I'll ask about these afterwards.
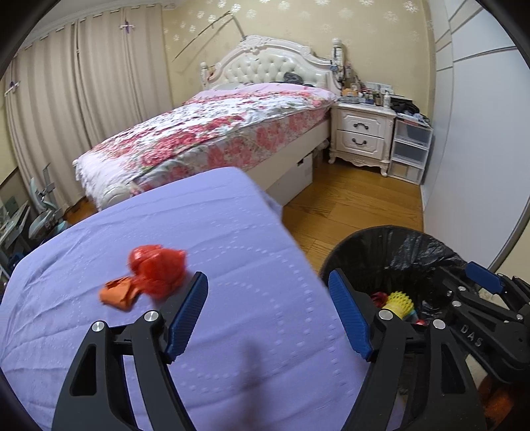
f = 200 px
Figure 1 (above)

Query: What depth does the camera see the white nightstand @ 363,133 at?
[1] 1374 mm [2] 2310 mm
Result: 1
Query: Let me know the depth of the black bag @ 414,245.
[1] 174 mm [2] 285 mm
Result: 2
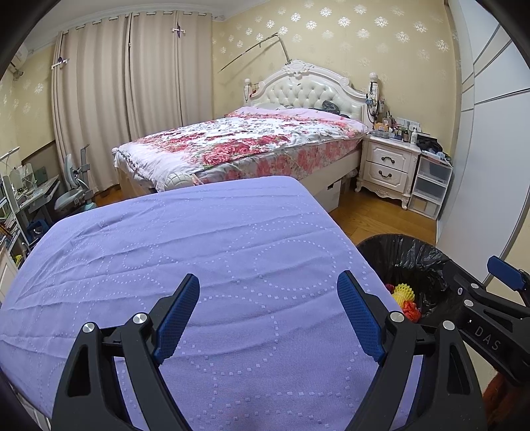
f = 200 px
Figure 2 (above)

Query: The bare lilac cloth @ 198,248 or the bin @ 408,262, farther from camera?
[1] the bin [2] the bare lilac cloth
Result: 1
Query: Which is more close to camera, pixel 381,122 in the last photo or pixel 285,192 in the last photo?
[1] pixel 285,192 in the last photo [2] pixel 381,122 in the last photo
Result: 1
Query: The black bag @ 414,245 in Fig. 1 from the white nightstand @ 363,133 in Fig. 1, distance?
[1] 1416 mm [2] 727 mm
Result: 1
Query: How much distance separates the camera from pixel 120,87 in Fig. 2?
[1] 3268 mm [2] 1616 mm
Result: 2
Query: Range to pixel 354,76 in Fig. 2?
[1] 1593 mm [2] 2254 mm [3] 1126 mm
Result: 1
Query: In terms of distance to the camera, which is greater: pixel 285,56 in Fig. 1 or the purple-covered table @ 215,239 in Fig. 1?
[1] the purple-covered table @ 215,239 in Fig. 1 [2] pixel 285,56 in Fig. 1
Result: 2
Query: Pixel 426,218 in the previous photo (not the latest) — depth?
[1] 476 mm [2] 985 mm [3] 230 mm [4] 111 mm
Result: 2
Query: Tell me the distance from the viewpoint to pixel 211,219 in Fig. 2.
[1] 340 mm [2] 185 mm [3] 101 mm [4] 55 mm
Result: 1
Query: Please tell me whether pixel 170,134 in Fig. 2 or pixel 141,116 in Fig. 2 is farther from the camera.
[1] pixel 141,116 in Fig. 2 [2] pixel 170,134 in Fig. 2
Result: 1
